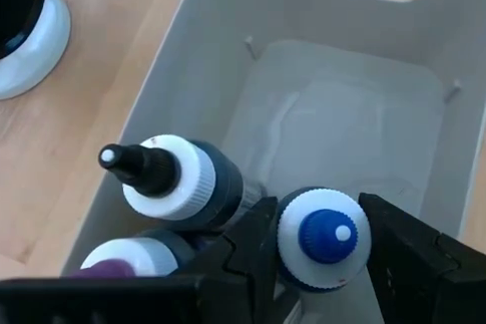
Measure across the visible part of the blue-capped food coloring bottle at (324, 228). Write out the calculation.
Physical span: about 2.8 cm
Opposite edges: (324, 188), (324, 291)
Span in the image = 291 - 188 = 103 px
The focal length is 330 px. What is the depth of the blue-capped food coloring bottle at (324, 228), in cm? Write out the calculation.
Depth = focal length * physical span / span in the image = 330 * 2.8 / 103 = 9.0 cm
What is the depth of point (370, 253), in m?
0.091
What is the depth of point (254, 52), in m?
0.216
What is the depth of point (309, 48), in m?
0.215
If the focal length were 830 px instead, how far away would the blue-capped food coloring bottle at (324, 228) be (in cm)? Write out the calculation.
Depth = focal length * physical span / span in the image = 830 * 2.8 / 103 = 22.6 cm
